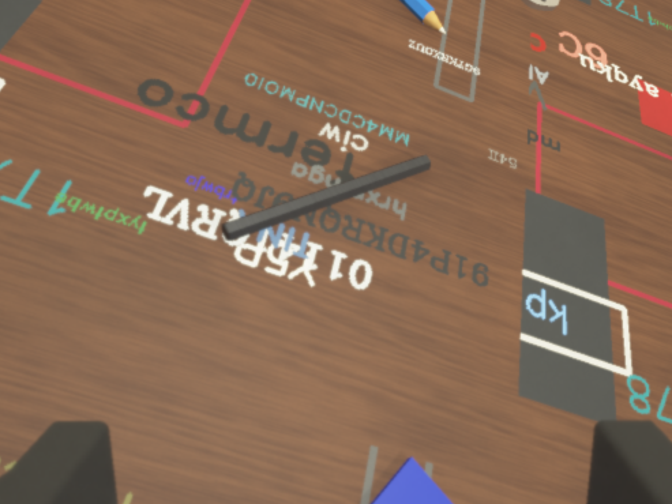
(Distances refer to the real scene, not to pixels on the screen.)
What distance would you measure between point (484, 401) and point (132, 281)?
110 mm

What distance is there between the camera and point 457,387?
16.6 centimetres

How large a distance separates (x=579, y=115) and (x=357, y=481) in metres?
0.19

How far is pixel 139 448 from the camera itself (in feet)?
0.44

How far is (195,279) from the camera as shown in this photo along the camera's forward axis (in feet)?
0.51

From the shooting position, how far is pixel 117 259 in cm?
15.1

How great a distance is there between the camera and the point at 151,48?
186 mm

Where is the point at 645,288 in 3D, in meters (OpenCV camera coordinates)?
(0.119, 0.014, 0.207)

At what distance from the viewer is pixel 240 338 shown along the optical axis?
0.15 metres

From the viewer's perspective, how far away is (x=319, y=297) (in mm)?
165

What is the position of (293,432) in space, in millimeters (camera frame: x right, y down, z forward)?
(-11, 48, 146)

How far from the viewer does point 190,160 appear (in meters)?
0.17

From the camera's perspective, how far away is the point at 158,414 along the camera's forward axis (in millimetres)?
138

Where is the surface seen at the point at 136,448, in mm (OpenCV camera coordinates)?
(-49, 48, 133)
